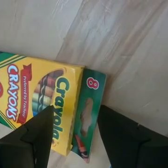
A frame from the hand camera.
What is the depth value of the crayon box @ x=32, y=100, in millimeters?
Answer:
116
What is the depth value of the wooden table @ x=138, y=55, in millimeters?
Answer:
94
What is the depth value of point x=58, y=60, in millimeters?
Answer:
113
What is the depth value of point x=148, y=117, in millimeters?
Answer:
99
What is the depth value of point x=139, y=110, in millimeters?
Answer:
100
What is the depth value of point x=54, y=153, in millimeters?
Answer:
131
